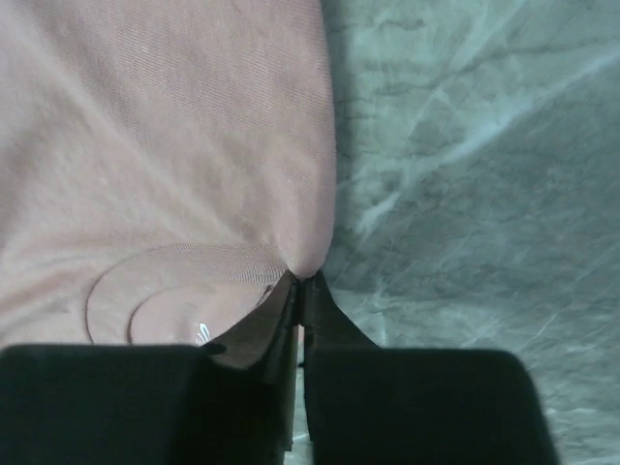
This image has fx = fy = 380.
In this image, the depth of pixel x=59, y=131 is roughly 13.6 cm.
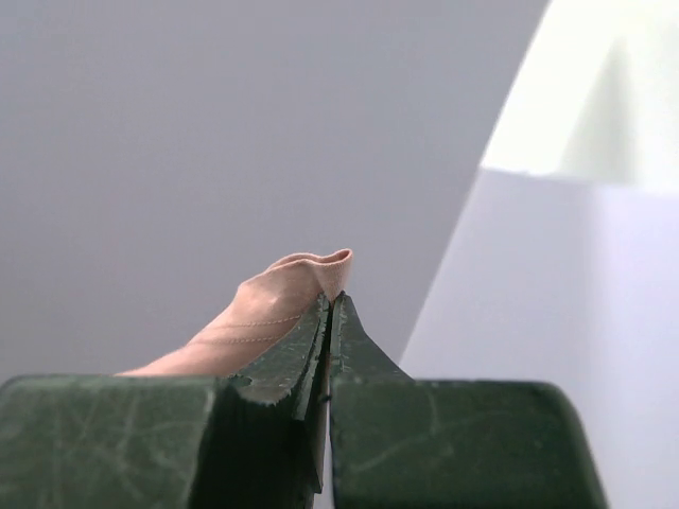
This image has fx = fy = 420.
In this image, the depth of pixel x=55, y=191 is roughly 64.0 cm.
